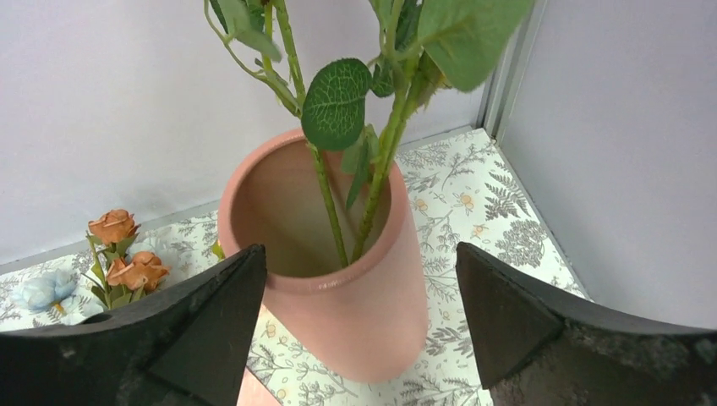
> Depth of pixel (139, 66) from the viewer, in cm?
The camera is 33.0 cm from pixel (139, 66).
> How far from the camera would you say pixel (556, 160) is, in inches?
The depth is 16.0 in.
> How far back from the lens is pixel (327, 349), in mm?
231 mm.
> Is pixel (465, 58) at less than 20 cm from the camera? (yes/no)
yes
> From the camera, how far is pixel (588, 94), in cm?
Approximately 33.1 cm.
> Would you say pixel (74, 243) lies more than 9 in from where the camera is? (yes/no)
yes
